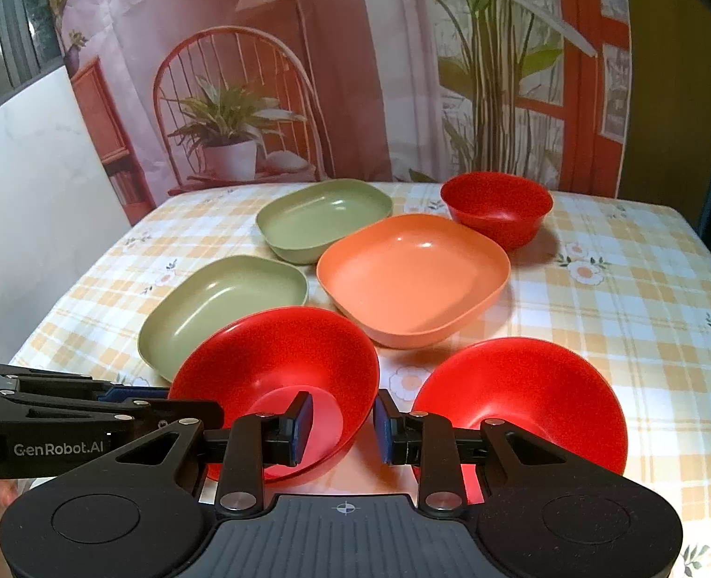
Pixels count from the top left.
Query: From the camera's point of view, which is nearer: point 296,259 or point 353,39?
[1] point 296,259
[2] point 353,39
Result: [1] point 296,259
Query: Quick one: depth of point 430,97?
[1] 90 cm
[2] 48 cm
[3] 25 cm
[4] 13 cm
Result: [2] 48 cm
Query: What's the straight distance from point 430,97 over to point 296,259?
[1] 35 cm
[2] 22 cm
[3] 92 cm
[4] 57 cm
Result: [1] 35 cm
Query: Would point 480,235 be farther from the viewpoint than point 158,371?
[1] Yes
[2] No
Result: [1] Yes
Query: From where the camera stands, is point 352,242 or point 298,120 closer?
[1] point 298,120
[2] point 352,242
Result: [2] point 352,242
Query: Roughly how far is point 352,242 from point 298,120 in the actual scene?
[1] 23 cm
[2] 37 cm
[3] 59 cm
Result: [2] 37 cm
Query: In three-dimensional space, how far apart are point 480,235 and point 158,371?
[1] 50 cm
[2] 12 cm
[3] 19 cm
[4] 31 cm
Result: [4] 31 cm
